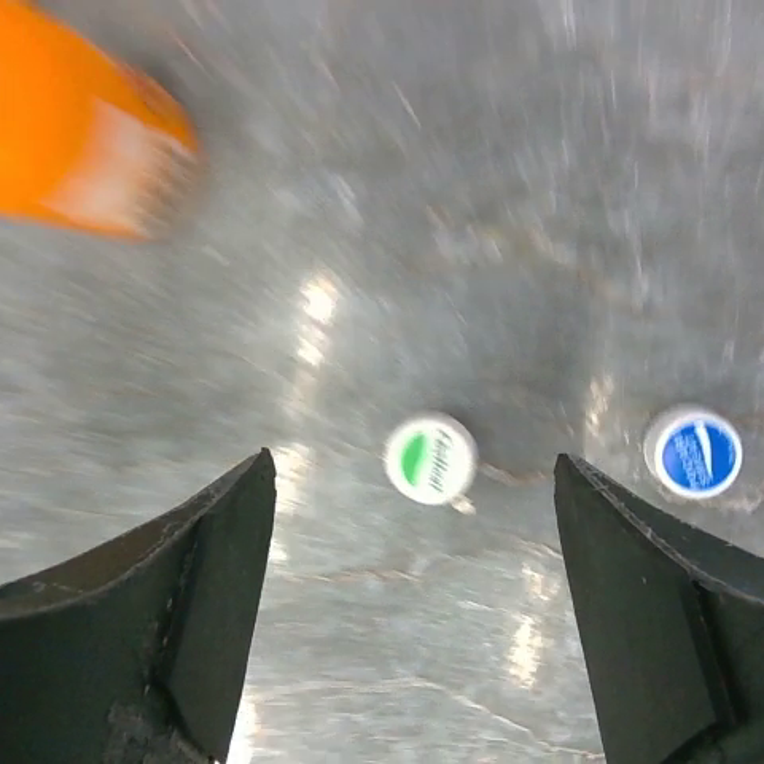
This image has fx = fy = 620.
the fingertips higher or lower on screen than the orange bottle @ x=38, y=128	lower
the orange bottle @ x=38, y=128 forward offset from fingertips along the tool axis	8.1 centimeters
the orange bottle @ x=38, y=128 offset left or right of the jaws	10.2 centimeters to the left
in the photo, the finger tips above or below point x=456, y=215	below
